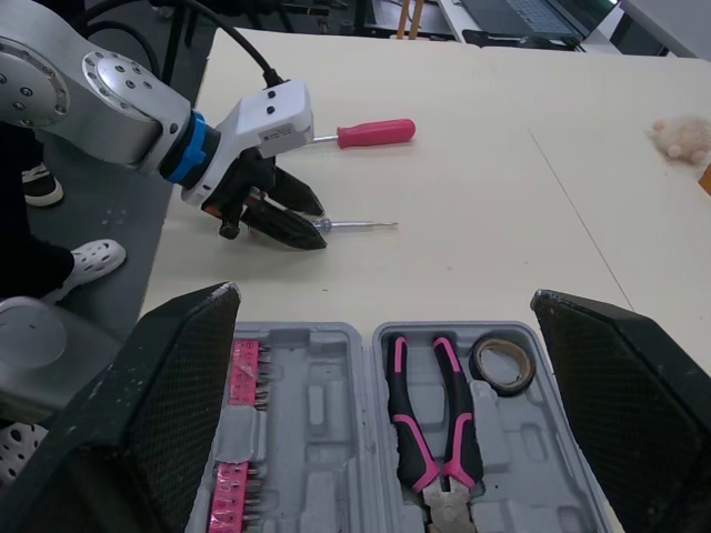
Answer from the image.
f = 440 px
Which of the spot at column 462, row 499 or the spot at column 368, row 259 is the shorter distance from the camera?

The spot at column 462, row 499 is closer to the camera.

Which of the spot at column 653, row 480 or the spot at column 424, row 348 is the shorter distance from the camera?

The spot at column 653, row 480 is closer to the camera.

Which of the spot at column 257, row 130 or the spot at column 329, row 201 is the shorter distance from the camera?

The spot at column 257, row 130 is closer to the camera.

dist the spot at column 257, row 130 to the spot at column 368, row 259? Use centimetres.

Roughly 13.4 centimetres.

Give the 3D distance separating the spot at column 653, row 480 and the spot at column 329, row 201. Use centimetres.

approx 36.1 centimetres

Distance of the spot at column 219, row 174 from the lens? Use centimetres.

30.9 centimetres from the camera.

How far from the spot at column 424, row 348 is the spot at column 219, row 174? Use centimetres.

About 19.0 centimetres apart.

